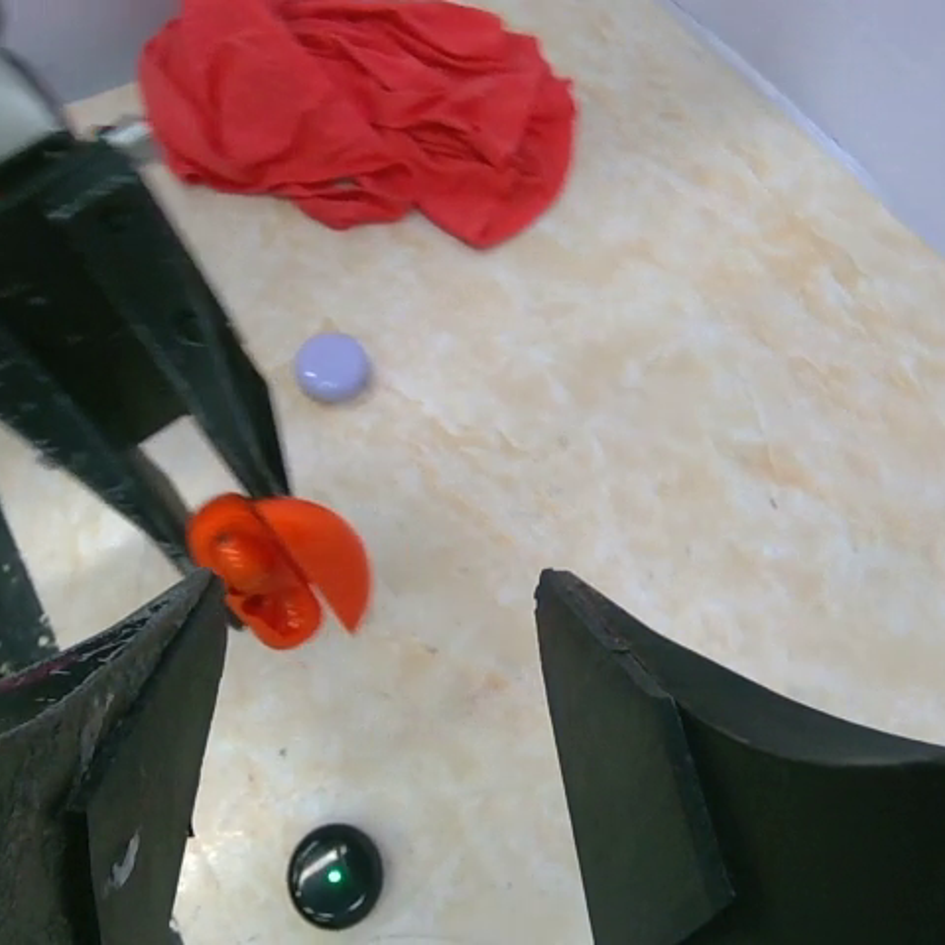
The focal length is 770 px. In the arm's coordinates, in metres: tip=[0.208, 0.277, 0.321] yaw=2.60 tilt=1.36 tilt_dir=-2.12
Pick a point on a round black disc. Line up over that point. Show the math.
Round black disc: at (337, 867)
Spot straight below the gripper: (366, 781)
Gap right in the image ~ -0.014 m
Gap up in the image ~ -0.043 m
Image right, in the arm's axes = (cos(yaw), sin(yaw)) = (cos(2.60), sin(2.60)) = (-0.857, 0.516)
Image up, in the arm's axes = (-sin(yaw), cos(yaw)) = (-0.516, -0.857)
Move = gap right * image right + gap up * image up = -0.014 * (-0.857, 0.516) + (-0.043) * (-0.516, -0.857) = (0.034, 0.030) m
New position = tip + move = (0.208, 0.277) + (0.034, 0.030) = (0.242, 0.307) m
Length of the move = sqrt(0.034**2 + 0.030**2) = 0.045 m
Lined up already (within 0.02 m)? 0.045 >= 0.02, so no
